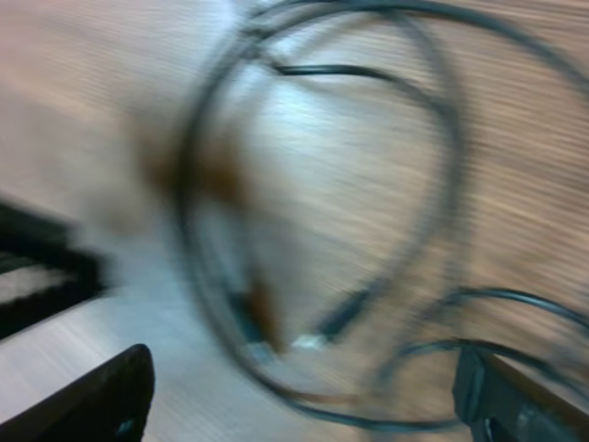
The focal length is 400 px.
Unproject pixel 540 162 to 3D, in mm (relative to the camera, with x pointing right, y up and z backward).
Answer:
(90, 21, -140)

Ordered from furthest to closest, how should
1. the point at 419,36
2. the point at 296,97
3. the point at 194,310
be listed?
the point at 194,310 > the point at 296,97 > the point at 419,36

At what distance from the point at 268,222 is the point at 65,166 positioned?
0.519 ft

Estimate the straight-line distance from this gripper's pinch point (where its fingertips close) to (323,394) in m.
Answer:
0.106

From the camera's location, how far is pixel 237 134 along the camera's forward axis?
201 millimetres

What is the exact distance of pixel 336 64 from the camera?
174mm

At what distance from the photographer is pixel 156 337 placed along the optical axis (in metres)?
0.238

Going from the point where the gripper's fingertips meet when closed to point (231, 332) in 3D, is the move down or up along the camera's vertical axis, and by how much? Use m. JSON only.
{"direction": "down", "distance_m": 0.024}

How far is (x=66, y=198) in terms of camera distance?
0.267 metres

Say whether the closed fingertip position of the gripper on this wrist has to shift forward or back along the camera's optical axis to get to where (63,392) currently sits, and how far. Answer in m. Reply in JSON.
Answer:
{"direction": "back", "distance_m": 0.025}

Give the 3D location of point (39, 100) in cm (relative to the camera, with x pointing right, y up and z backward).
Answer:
(-17.1, 8.1, -27.3)

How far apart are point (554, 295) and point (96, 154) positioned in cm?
25.3

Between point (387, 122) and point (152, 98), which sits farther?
point (152, 98)

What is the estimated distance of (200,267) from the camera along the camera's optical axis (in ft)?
0.715

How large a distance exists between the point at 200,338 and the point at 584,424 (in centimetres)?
19.3

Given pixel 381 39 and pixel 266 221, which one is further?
pixel 266 221

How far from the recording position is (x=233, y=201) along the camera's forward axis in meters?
0.205

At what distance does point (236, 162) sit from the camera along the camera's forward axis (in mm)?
202

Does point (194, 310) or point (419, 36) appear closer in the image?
point (419, 36)

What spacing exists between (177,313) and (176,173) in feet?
0.259

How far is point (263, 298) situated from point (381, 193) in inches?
3.14

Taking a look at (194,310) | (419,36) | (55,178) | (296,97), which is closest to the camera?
(419,36)

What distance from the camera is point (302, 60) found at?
0.181 m

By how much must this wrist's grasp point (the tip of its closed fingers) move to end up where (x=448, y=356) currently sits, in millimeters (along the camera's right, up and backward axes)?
(60, -21, -66)

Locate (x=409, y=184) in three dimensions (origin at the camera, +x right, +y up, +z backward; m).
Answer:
(0.048, 0.015, -0.163)

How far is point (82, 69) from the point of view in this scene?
0.822 feet

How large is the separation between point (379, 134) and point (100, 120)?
176mm
